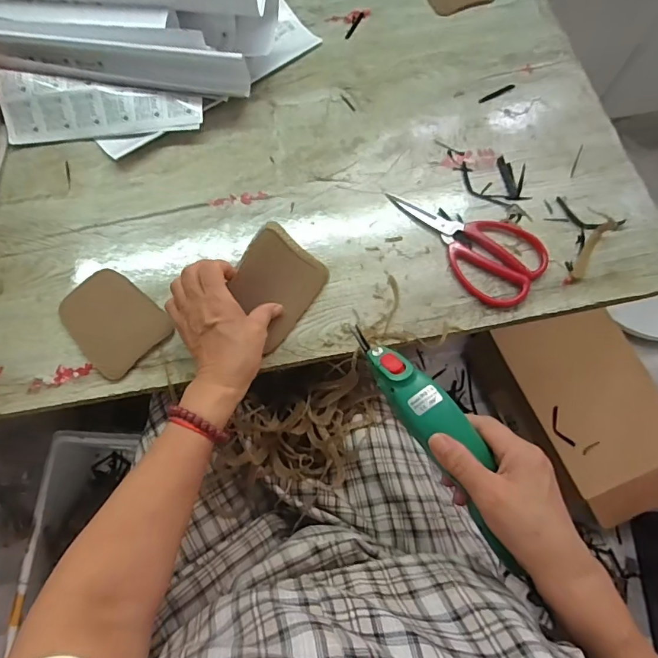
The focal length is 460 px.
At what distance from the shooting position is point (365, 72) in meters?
0.64

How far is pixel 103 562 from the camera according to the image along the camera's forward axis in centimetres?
30.7

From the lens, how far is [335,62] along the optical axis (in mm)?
647

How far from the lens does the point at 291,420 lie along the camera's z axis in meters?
0.48

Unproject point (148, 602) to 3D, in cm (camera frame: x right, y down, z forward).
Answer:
(-12.7, 19.3, 31.0)

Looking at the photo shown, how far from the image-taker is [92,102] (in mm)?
566

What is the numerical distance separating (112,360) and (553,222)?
52.6 cm

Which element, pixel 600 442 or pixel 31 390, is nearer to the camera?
pixel 31 390

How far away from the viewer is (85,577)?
0.976 ft

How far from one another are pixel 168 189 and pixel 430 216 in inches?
12.72

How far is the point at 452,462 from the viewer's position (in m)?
0.35

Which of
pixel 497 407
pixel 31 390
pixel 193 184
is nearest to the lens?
pixel 31 390

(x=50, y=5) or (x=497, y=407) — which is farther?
(x=497, y=407)

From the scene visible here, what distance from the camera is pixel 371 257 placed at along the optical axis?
53.4cm

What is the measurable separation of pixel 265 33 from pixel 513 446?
0.59 metres

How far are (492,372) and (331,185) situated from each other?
2.110 ft

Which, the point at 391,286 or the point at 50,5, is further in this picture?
the point at 50,5

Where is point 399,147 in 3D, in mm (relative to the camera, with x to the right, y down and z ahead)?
(88, -230, 593)

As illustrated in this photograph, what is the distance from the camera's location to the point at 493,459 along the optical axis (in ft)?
1.20

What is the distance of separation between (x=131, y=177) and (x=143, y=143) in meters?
0.05

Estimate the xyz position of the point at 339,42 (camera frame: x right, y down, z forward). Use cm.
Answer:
(1.4, -40.4, 66.0)

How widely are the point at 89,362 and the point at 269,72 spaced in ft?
1.51

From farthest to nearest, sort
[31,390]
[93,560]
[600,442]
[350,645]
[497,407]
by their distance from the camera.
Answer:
[497,407] → [600,442] → [31,390] → [93,560] → [350,645]
